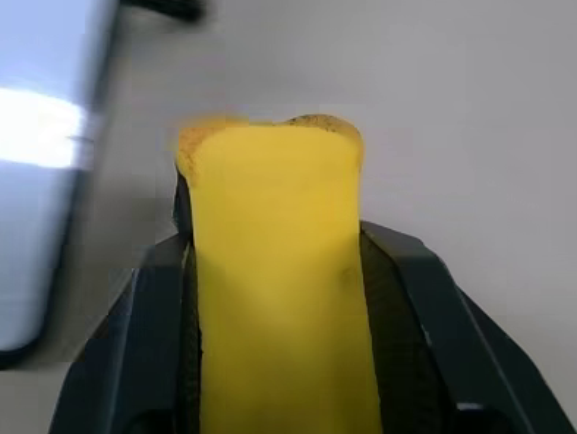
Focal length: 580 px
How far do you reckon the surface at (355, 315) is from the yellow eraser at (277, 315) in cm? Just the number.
1.2

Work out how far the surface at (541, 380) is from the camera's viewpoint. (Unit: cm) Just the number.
6.9

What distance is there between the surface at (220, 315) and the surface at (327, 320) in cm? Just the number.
1.6

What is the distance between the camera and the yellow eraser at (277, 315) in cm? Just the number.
8.5

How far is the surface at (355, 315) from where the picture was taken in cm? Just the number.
8.8

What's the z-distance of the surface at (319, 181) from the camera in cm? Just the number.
9.5

